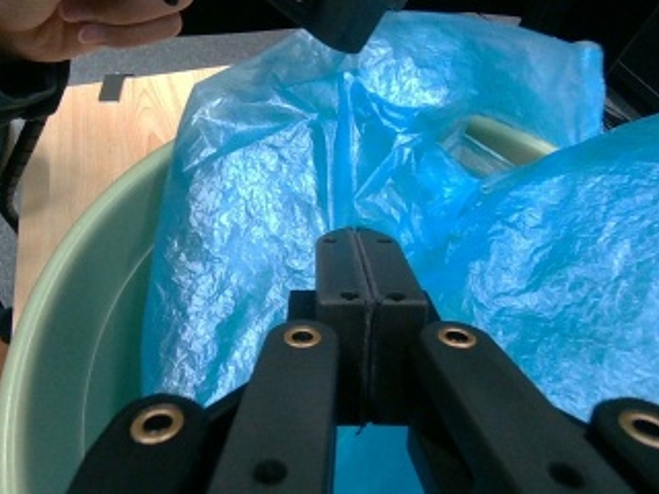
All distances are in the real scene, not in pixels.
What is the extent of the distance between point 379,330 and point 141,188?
0.375ft

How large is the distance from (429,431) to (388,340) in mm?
16

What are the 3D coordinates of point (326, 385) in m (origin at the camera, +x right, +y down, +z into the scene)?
(0.000, 0.019, 0.061)

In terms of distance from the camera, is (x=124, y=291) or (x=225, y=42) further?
(x=225, y=42)

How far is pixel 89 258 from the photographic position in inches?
5.69

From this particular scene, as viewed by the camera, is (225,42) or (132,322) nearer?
(132,322)

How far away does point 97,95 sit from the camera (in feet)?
1.538

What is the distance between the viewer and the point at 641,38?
136.5 centimetres

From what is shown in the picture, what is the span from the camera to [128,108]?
0.462m

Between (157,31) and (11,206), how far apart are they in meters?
0.249

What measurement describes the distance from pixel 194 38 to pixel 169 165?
1.530 m

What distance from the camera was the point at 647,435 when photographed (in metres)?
0.056

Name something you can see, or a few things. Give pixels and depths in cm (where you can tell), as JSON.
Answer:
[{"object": "pot", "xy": [68, 309], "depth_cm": 13.8}, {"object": "bag", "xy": [264, 186]}]

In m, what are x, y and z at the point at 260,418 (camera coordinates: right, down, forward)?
(-0.008, 0.021, 0.055)

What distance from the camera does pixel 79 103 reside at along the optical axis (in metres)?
0.460

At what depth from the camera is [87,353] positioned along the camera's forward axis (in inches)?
5.88

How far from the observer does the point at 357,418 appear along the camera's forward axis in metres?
0.081

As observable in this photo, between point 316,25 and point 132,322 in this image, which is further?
point 132,322
